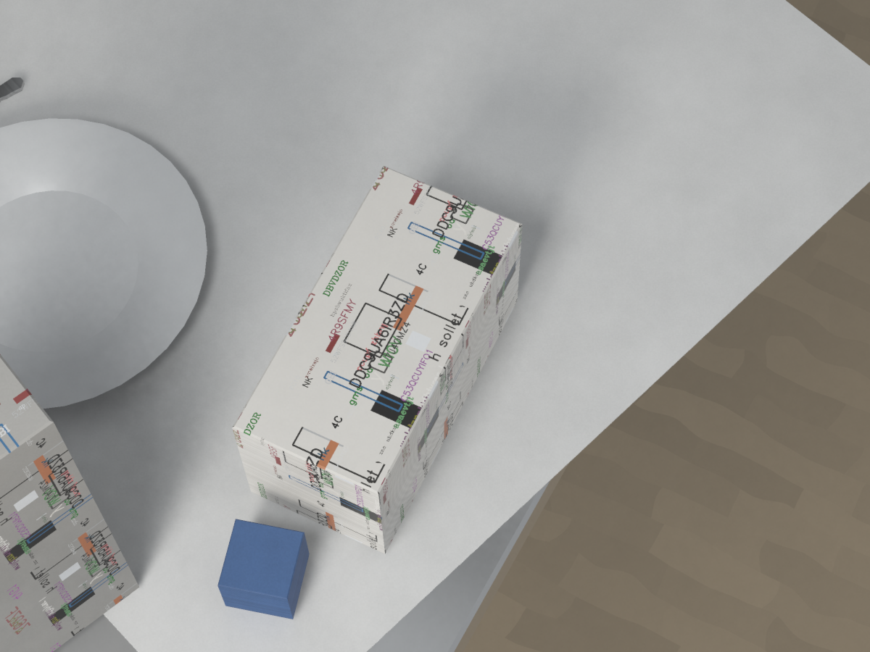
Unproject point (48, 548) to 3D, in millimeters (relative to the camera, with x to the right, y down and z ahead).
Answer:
(-140, 81, 661)

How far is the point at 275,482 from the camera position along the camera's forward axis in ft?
2.427

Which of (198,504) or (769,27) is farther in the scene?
(769,27)

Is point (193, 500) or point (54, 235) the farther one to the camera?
point (54, 235)

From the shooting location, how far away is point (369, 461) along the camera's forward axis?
696mm

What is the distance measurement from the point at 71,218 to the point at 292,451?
191mm

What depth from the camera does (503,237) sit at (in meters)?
0.737

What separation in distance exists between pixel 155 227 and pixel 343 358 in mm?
143

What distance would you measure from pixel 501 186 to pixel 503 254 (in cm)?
10.3

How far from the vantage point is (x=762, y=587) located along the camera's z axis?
5.626 ft

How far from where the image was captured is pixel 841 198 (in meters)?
0.826

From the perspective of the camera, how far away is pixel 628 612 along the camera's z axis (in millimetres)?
1706

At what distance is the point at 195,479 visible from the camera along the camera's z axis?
0.771m

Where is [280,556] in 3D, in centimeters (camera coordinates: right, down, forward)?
(-6.1, 9.2, 72.6)

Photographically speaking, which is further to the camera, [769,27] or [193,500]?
[769,27]

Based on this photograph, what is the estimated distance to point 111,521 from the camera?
2.504ft

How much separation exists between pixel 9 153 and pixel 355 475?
0.822ft

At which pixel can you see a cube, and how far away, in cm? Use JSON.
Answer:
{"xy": [264, 569], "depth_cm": 72.4}
